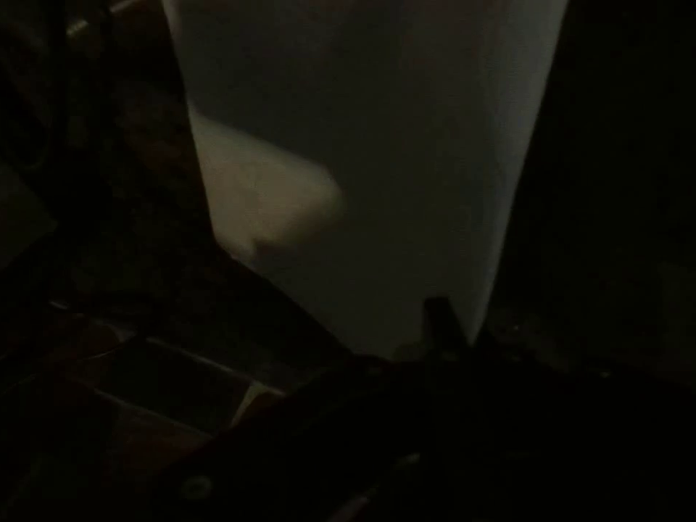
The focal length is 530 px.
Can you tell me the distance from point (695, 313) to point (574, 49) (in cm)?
11.8

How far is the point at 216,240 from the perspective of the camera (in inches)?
10.62

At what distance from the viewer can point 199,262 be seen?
0.29m

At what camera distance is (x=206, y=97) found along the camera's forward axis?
199mm

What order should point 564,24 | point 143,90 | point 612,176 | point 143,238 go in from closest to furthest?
point 564,24, point 612,176, point 143,90, point 143,238

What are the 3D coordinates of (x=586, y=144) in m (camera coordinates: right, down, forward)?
(0.075, -0.037, 0.168)

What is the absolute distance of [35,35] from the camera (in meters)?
0.20

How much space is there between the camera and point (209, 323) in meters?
0.34

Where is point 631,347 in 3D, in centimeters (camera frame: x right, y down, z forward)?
(12.2, 3.7, 22.9)

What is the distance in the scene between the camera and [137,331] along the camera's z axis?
1.252 ft

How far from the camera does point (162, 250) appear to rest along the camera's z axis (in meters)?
0.29

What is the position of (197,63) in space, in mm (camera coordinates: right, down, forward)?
(-53, -70, 189)

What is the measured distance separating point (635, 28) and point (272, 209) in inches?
5.58

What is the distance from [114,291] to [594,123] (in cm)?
30.3

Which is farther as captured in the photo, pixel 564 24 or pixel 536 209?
pixel 536 209

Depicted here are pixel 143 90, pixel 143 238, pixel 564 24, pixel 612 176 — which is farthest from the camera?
pixel 143 238

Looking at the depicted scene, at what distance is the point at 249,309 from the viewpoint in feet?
1.01

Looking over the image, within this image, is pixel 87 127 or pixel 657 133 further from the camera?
pixel 87 127

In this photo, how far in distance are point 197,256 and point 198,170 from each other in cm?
6.7

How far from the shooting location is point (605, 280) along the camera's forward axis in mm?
206

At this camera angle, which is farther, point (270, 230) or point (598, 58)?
point (270, 230)

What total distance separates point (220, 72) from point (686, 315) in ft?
0.65
